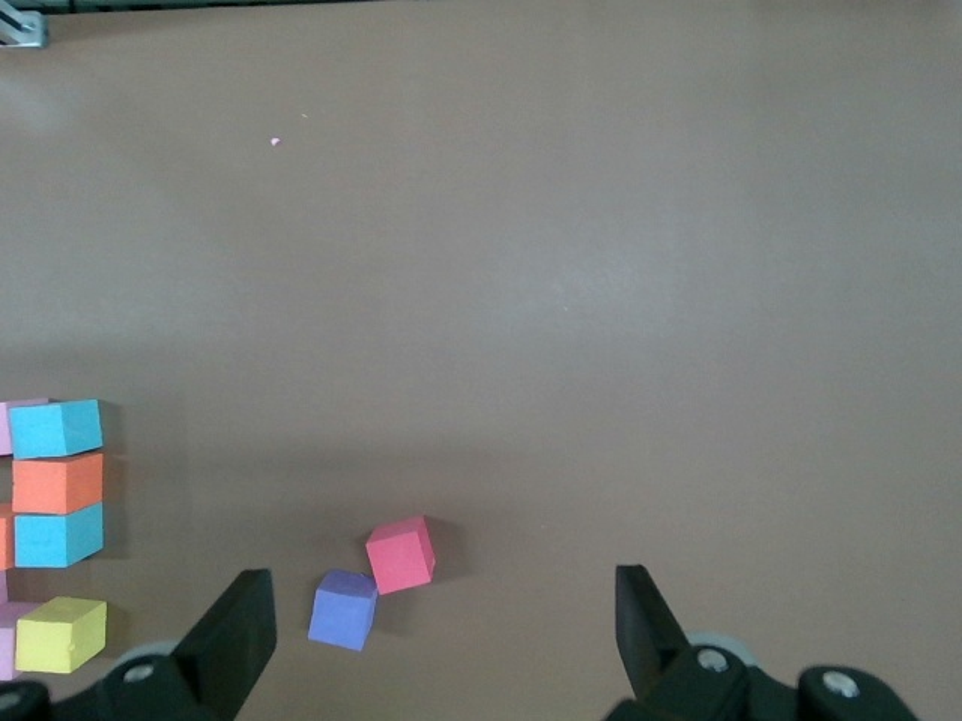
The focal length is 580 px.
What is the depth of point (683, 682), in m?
0.099
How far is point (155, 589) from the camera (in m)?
0.707
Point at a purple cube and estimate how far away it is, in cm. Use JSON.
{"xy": [343, 609], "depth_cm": 63.2}
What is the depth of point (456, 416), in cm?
68.1
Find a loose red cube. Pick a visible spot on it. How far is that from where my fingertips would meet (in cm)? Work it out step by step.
Where the fingertips would meet: pixel (446, 574), depth ~ 16.4 cm
Loose red cube: pixel (402, 555), depth ~ 62.8 cm
Forward = object depth - fingertip depth = 62.8 - 16.4 = 46.4 cm
Right of the fingertips ~ -7.9 cm
Down from the fingertips ~ 14.8 cm
Distance = sqrt(forward**2 + right**2 + down**2) = sqrt(46.4**2 + (-7.9)**2 + 14.8**2) = 49.3 cm
